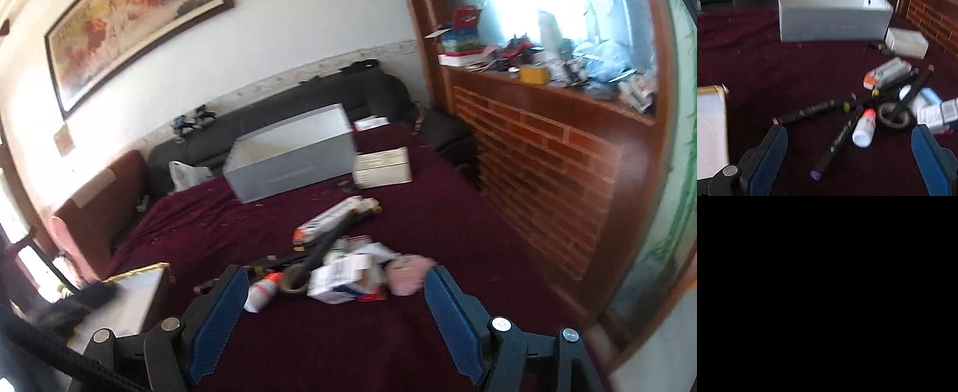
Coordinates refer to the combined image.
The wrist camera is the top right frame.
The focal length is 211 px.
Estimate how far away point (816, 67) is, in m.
0.430
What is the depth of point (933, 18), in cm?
120.2
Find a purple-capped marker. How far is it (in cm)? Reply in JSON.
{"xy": [836, 144], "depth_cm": 27.2}
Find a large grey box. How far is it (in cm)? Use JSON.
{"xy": [833, 20], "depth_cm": 48.0}
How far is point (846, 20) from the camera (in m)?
0.490
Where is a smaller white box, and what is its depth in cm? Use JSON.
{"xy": [910, 43], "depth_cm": 50.8}
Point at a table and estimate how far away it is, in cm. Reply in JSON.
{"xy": [785, 62], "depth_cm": 43.0}
